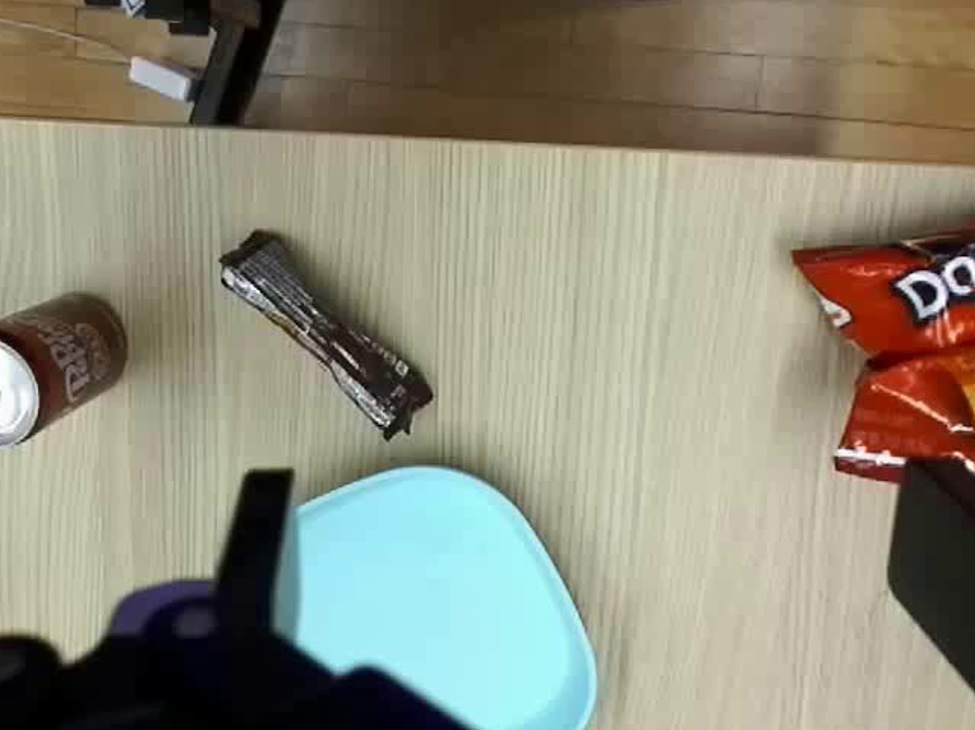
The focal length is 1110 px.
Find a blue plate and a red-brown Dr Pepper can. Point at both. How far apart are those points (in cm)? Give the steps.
Blue plate: pixel (429, 598), depth ≈ 60.9 cm
Red-brown Dr Pepper can: pixel (31, 363), depth ≈ 50.4 cm
Offset in the image plane ≈ 22.4 cm
Depth offset = 60.9 - 50.4 = 10.5 cm
Total distance = √(offset in the image plane² + depth offset²) = √(22.4² + 10.5²) = 24.7 cm
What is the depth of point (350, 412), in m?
0.590
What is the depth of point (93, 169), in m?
0.579
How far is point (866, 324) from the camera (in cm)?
50.3
